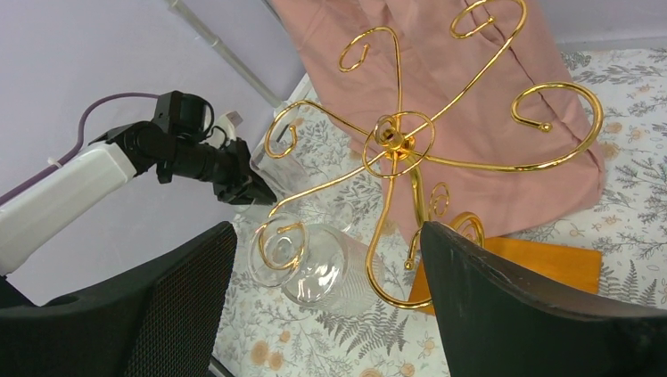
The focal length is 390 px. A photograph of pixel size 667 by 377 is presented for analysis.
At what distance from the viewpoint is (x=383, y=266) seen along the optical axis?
604 mm

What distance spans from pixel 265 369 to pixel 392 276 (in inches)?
10.30

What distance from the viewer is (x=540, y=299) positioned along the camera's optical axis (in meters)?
0.074

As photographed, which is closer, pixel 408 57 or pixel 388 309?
pixel 408 57

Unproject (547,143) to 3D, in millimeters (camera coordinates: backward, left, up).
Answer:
(-421, -235, 49)

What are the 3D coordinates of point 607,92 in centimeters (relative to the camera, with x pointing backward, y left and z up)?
(-54.6, -39.1, 13.7)

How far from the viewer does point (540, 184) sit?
1.603 ft

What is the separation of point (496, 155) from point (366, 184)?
0.282 meters

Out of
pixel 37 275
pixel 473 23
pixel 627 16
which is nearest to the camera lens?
pixel 473 23

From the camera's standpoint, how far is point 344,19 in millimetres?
547

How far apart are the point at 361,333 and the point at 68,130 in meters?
0.591

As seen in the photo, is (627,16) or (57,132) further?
(57,132)

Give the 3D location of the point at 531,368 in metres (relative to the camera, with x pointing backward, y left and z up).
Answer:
(-0.069, -0.036, -0.032)

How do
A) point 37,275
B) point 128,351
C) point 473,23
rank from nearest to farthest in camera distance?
point 128,351 < point 473,23 < point 37,275

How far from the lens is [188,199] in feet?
2.731

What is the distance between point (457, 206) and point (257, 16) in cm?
62.8

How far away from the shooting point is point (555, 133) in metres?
0.408

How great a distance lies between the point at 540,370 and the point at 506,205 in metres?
0.483

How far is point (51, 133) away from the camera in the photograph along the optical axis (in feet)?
2.073

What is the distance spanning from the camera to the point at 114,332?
67 millimetres

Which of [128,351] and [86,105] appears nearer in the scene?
[128,351]

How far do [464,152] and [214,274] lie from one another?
0.489 meters

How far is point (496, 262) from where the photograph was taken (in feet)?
0.329
